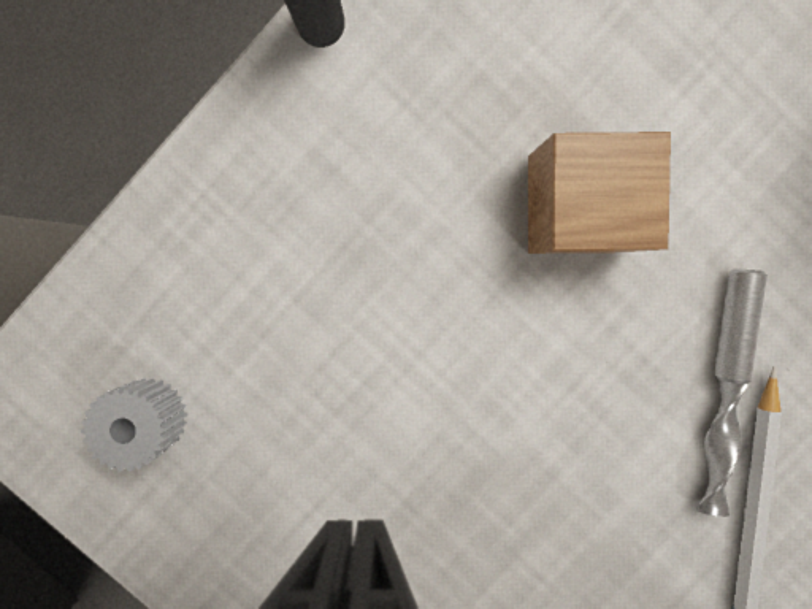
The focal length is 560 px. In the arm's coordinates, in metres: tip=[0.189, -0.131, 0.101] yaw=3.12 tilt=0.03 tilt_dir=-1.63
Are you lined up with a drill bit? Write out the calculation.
Drill bit: pixel (731, 381)
Spot straight below the gripper: (381, 405)
Gap right in the picture ≈ 0.134 m
Gap up in the picture ≈ 0.010 m
Picture right, in the arm's axes = (cos(yaw), sin(yaw)) = (cos(3.12), sin(3.12)) = (-1.000, 0.022)
Picture up, in the arm's axes = (-sin(yaw), cos(yaw)) = (-0.022, -1.000)
Move = gap right × picture right + gap up × picture up = 0.134 × (-1.000, 0.022) + 0.010 × (-0.022, -1.000) = (-0.134, -0.007) m
Goal = tip + move = (0.189, -0.131) + (-0.134, -0.007) = (0.055, -0.138) m
Length of the move = √((-0.134)² + (-0.007)²) = 0.134 m
Lined up (within 0.02 m)? 0.134 ≥ 0.02, so no
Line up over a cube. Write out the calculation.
Cube: pixel (600, 192)
Spot straight below the gripper: (381, 405)
Gap right in the picture ≈ 0.073 m
Gap up in the picture ≈ 0.079 m
Picture right, in the arm's axes = (cos(yaw), sin(yaw)) = (cos(3.12), sin(3.12)) = (-1.000, 0.022)
Picture up, in the arm's axes = (-sin(yaw), cos(yaw)) = (-0.022, -1.000)
Move = gap right × picture right + gap up × picture up = 0.073 × (-1.000, 0.022) + 0.079 × (-0.022, -1.000) = (-0.075, -0.077) m
Goal = tip + move = (0.189, -0.131) + (-0.075, -0.077) = (0.114, -0.208) m
Length of the move = √((-0.075)² + (-0.077)²) = 0.107 m
Lined up already (within 0.02 m)? 0.107 ≥ 0.02, so no
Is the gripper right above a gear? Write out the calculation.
Gear: pixel (149, 419)
Spot straight below the gripper: (381, 405)
Gap right in the picture ≈ -0.083 m
Gap up in the picture ≈ 0.000 m
Picture right, in the arm's axes = (cos(yaw), sin(yaw)) = (cos(3.12), sin(3.12)) = (-1.000, 0.022)
Picture up, in the arm's axes = (-sin(yaw), cos(yaw)) = (-0.022, -1.000)
Move = gap right × picture right + gap up × picture up = -0.083 × (-1.000, 0.022) + 0.000 × (-0.022, -1.000) = (0.083, -0.002) m
Goal = tip + move = (0.189, -0.131) + (0.083, -0.002) = (0.272, -0.133) m
Length of the move = √(0.083² + (-0.002)²) = 0.083 m
Lined up (within 0.02 m)? 0.083 ≥ 0.02, so no
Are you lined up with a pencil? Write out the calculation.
Pencil: pixel (758, 497)
Spot straight below the gripper: (381, 405)
Gap right in the picture ≈ 0.147 m
Gap up in the picture ≈ -0.036 m
Picture right, in the arm's axes = (cos(yaw), sin(yaw)) = (cos(3.12), sin(3.12)) = (-1.000, 0.022)
Picture up, in the arm's axes = (-sin(yaw), cos(yaw)) = (-0.022, -1.000)
Move = gap right × picture right + gap up × picture up = 0.147 × (-1.000, 0.022) + (-0.036) × (-0.022, -1.000) = (-0.146, 0.039) m
Goal = tip + move = (0.189, -0.131) + (-0.146, 0.039) = (0.043, -0.092) m
Length of the move = √((-0.146)² + 0.039²) = 0.151 m
Lined up (within 0.02 m)? 0.151 ≥ 0.02, so no
